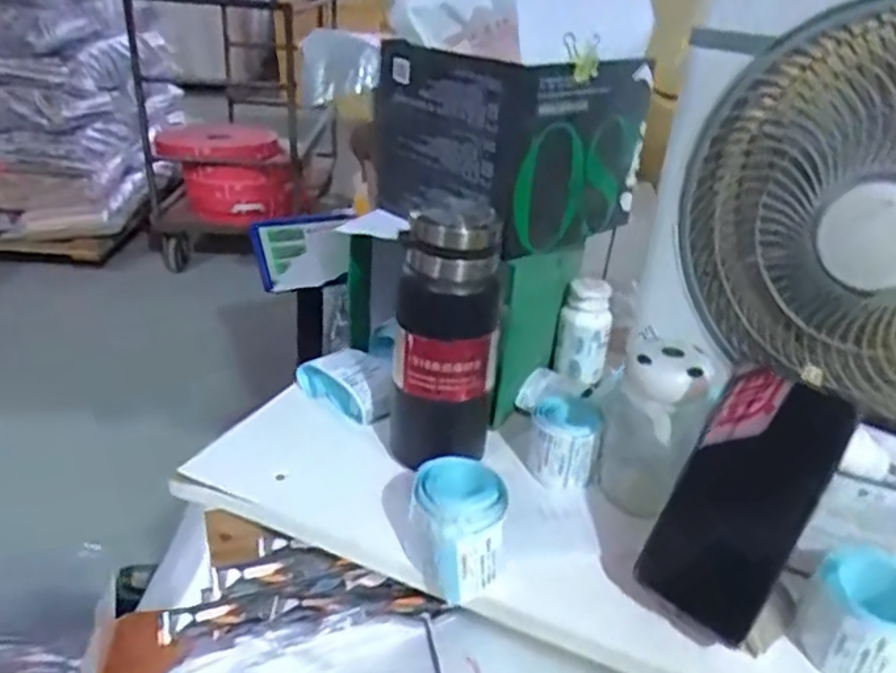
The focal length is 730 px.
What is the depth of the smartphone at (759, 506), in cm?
45.4
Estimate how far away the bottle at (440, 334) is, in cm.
59.3
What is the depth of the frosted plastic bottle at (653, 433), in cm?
56.4
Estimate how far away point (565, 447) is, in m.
0.58
